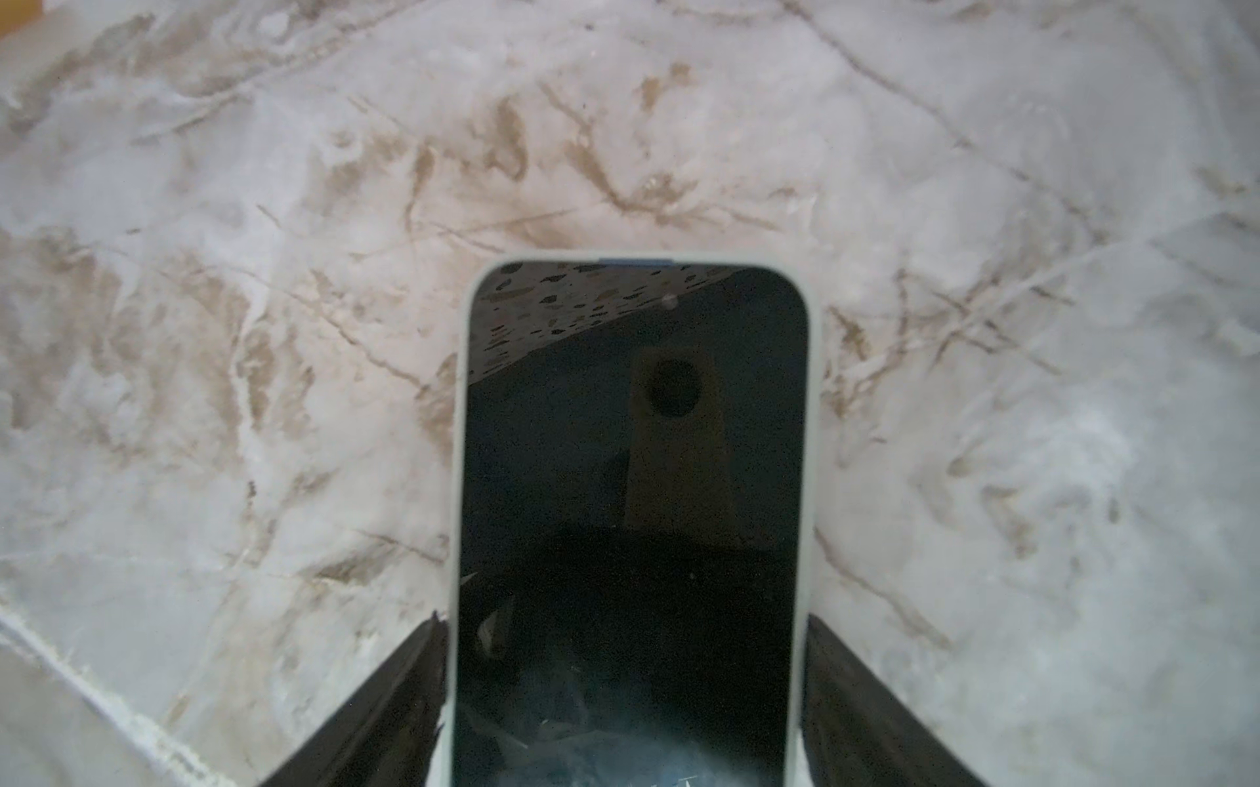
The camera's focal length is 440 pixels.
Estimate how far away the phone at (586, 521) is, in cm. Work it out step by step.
Physical size ≈ 7.3 cm
Edge pixels: (457, 514), (802, 535)
Size in the image = √((802 - 457)² + (535 - 514)²) = 346 px
Distance = focal length · physical size / size in the image = 440 · 7.3 / 346 = 9.3 cm
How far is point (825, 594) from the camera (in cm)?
9.7
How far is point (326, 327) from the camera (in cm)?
10.9
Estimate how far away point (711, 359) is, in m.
0.09
